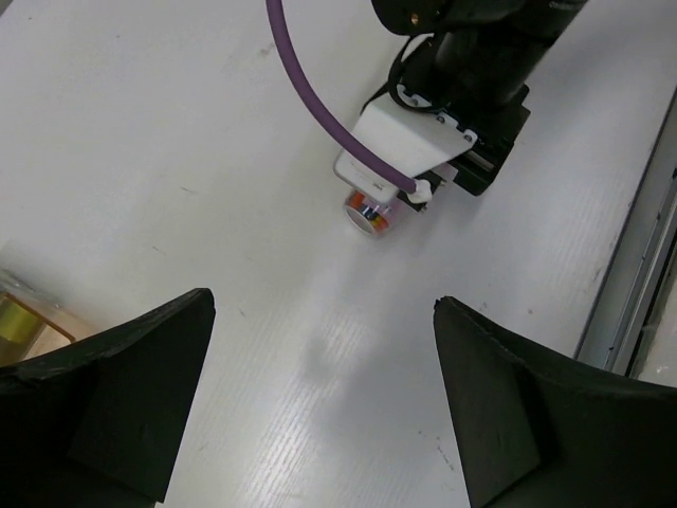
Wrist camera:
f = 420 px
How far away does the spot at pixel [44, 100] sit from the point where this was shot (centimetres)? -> 44.0 centimetres.
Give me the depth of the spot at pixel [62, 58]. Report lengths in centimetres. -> 45.1 centimetres.
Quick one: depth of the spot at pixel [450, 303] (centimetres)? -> 13.4 centimetres.
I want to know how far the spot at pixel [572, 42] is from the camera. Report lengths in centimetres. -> 41.4 centimetres.
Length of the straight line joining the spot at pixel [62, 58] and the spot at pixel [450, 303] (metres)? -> 0.519 metres.
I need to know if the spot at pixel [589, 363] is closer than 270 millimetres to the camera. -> No.
